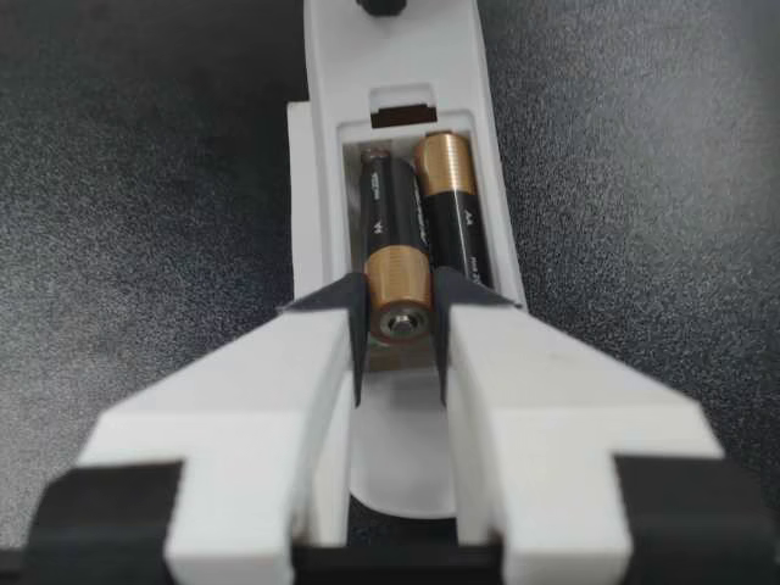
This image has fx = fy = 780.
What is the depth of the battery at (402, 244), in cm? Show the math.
Real size: about 1.2 cm
Edges: (364, 247), (427, 243)
Size in the image = sqrt((427 - 364)^2 + (247 - 243)^2) = 63 px
Depth = focal length * real size / size in the image = 780 * 1.2 / 63 = 14.9 cm
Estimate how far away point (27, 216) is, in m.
0.206
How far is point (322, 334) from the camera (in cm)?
9.3
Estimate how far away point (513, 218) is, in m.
0.201
